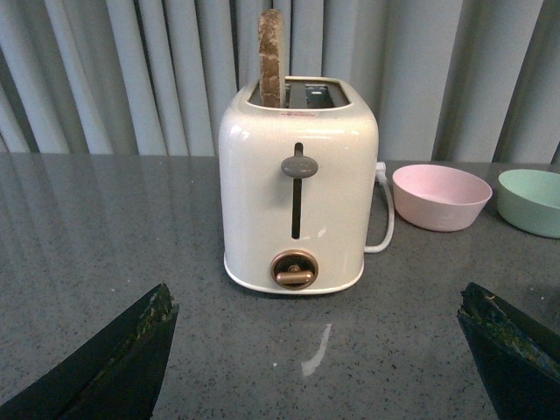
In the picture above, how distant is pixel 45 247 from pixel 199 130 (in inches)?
12.52

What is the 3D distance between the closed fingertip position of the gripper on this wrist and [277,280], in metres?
0.178

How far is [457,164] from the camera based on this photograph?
62.4cm

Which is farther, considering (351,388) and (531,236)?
(531,236)

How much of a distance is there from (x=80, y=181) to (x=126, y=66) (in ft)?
0.654

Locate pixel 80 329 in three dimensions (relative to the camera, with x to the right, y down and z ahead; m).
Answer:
(-0.163, 0.094, 0.283)

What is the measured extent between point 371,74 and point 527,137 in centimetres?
29.9

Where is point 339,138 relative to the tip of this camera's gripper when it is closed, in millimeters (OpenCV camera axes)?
(32, -74, 139)

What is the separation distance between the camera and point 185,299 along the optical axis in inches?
12.41

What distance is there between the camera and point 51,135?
63.0 cm

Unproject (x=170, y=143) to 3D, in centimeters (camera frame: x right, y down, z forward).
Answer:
(-19.8, -13.1, 63.1)

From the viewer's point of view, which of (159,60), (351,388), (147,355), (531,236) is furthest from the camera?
(159,60)

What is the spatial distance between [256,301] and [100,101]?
49.8 centimetres

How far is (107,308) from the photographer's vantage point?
1.002 feet

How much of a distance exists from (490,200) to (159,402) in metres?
0.485

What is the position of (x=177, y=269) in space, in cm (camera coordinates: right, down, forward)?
(-10.4, 5.4, 35.3)

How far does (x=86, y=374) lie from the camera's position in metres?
0.065

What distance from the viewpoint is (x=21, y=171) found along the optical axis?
1.902ft

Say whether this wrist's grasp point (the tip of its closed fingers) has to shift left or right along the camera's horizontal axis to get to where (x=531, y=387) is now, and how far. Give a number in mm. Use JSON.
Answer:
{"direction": "right", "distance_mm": 45}

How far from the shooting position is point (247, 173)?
253 millimetres

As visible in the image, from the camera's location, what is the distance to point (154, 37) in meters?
0.532

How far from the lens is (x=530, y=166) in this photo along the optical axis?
0.620m

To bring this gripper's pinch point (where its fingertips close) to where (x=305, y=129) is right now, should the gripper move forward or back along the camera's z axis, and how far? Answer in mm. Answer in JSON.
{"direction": "forward", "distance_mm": 137}

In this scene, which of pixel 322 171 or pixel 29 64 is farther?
pixel 29 64

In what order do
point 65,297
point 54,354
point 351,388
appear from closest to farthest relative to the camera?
point 351,388 < point 54,354 < point 65,297

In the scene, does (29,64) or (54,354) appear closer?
(54,354)

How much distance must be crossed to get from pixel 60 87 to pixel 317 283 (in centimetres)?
58.5
